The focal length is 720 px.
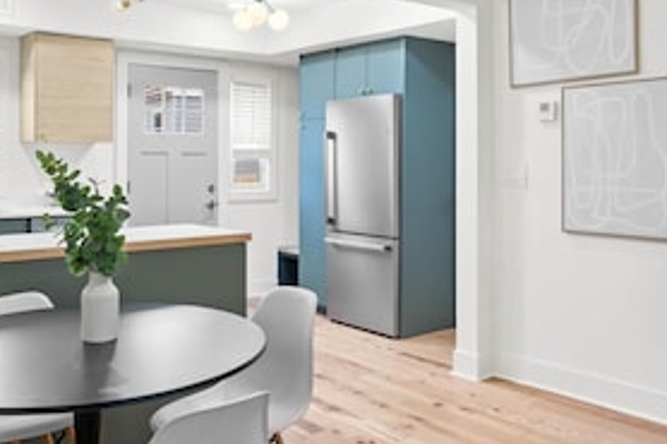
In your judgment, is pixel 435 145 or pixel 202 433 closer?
pixel 202 433

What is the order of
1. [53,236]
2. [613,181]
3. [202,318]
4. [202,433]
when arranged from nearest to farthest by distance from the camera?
[202,433] < [202,318] < [53,236] < [613,181]

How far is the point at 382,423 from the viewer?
370cm

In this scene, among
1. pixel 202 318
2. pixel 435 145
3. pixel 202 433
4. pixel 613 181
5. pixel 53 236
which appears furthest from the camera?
pixel 435 145

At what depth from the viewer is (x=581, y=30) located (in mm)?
3808

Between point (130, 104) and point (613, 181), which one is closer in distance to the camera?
point (613, 181)

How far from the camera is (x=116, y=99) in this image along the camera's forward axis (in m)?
6.13

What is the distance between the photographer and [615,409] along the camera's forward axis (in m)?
3.83

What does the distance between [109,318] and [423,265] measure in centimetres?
350

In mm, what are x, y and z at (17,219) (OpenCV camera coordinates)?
(-2286, -36, 5348)

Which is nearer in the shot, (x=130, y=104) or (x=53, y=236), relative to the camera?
(x=53, y=236)

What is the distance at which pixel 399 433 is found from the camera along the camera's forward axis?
3570 mm

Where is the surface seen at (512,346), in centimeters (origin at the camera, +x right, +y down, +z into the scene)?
(110, 75, 438)

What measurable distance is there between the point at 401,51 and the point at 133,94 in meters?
2.44

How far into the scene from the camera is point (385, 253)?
17.7ft

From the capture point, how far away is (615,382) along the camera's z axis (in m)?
3.83

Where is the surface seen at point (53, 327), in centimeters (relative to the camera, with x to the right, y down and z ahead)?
(-90, 33, 240)

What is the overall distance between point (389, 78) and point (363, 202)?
3.20 feet

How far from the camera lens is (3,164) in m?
5.69

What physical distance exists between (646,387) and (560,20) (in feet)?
6.66

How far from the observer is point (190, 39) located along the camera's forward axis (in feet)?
19.5

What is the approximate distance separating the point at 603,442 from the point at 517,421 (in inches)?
17.7

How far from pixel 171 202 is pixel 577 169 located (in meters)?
3.81
